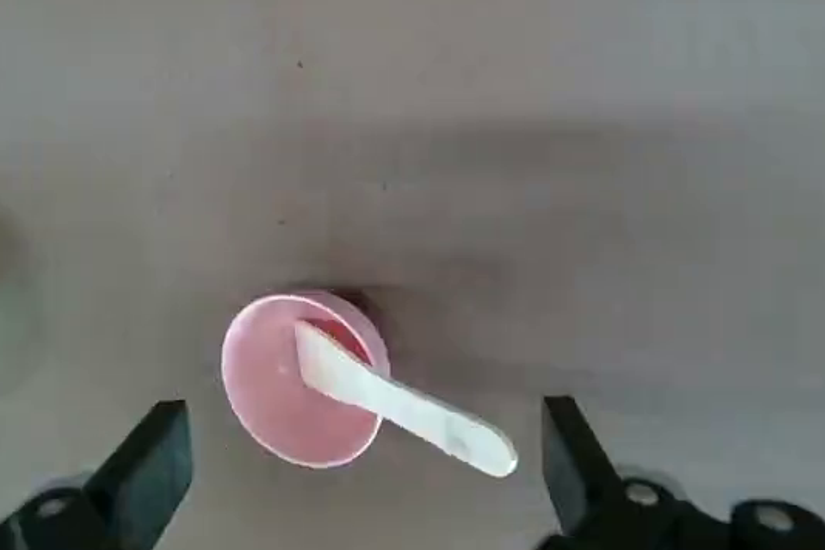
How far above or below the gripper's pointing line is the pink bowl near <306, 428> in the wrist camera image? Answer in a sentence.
For the arm to point straight at the pink bowl near <306, 428>, its up/down shift in the gripper's own frame is 14.1cm down.
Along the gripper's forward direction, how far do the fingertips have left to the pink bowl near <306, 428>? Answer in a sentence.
Moving straight along its axis, the tool tip reaches the level of the pink bowl near <306, 428> after 24.8cm.
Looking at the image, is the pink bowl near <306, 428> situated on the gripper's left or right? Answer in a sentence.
For alignment with the pink bowl near <306, 428>, the direction of travel is left.
